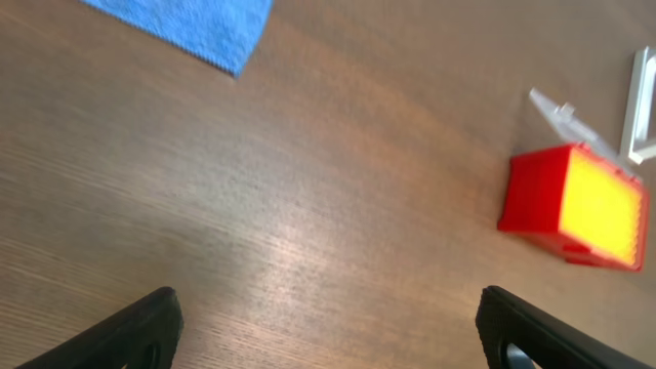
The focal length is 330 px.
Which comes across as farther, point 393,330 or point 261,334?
point 393,330

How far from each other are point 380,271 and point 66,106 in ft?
0.837

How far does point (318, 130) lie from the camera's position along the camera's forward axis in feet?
0.898

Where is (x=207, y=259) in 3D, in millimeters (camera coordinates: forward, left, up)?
(229, 78, -51)

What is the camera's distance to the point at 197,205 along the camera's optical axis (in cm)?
23.0

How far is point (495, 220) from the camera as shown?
1.119 feet

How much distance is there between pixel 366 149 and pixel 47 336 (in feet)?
0.825

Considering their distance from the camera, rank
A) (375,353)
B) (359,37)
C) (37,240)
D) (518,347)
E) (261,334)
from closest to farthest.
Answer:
1. (518,347)
2. (37,240)
3. (261,334)
4. (375,353)
5. (359,37)

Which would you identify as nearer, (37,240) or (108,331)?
(108,331)

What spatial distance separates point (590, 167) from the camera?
0.311 metres

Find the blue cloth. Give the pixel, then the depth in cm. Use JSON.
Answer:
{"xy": [190, 26], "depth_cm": 24.1}

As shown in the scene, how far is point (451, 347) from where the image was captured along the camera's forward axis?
0.302m

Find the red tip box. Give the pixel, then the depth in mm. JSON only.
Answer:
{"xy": [574, 206], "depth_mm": 300}

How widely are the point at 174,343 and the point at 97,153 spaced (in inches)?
6.45

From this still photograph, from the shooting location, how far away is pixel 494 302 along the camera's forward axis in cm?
8.4

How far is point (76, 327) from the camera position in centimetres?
19.6

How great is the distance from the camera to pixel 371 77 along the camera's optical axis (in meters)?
0.301

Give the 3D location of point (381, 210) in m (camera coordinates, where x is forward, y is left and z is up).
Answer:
(0.289, -0.053, -0.022)

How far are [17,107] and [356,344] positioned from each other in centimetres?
28.1
